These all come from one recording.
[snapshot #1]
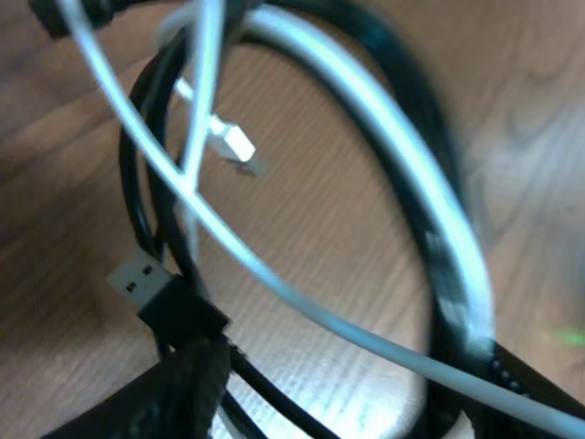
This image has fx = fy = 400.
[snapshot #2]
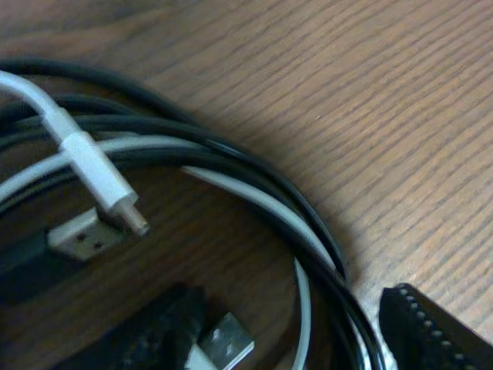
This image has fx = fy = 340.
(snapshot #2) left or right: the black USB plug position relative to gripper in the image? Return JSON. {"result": "left"}
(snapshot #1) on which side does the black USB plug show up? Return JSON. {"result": "left"}
